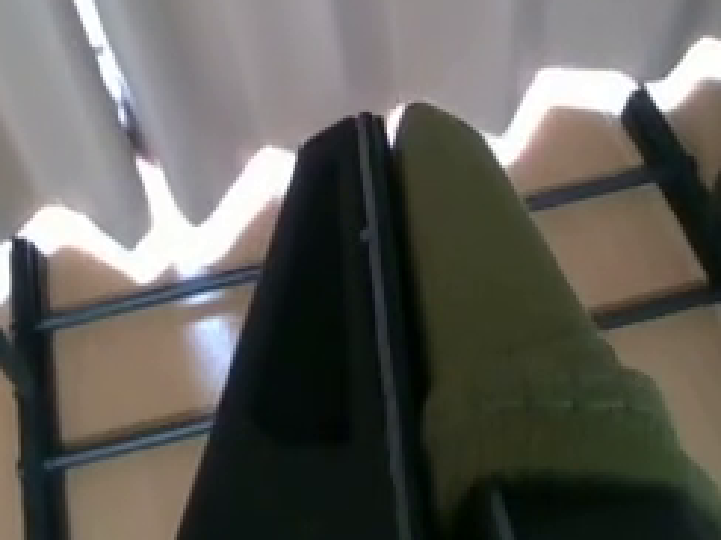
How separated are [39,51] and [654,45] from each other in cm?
67.8

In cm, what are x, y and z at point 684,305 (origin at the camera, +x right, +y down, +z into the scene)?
(33.3, 3.4, 101.5)

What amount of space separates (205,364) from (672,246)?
1.700ft

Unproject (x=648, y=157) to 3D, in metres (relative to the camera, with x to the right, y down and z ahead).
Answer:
(0.330, -0.132, 1.114)

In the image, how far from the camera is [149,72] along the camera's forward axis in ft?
2.938

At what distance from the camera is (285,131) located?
1.069 metres

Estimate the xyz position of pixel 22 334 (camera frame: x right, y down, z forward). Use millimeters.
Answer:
(-362, 68, 1019)

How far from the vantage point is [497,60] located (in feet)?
3.337

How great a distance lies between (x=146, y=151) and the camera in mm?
1008

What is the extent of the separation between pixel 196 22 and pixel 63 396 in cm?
41.8

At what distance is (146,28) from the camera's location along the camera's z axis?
0.857 m

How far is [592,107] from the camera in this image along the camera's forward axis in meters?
1.161

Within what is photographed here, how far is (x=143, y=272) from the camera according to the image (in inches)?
42.67

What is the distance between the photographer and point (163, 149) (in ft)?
3.230

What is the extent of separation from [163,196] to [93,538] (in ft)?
1.261

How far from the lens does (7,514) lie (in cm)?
94.6
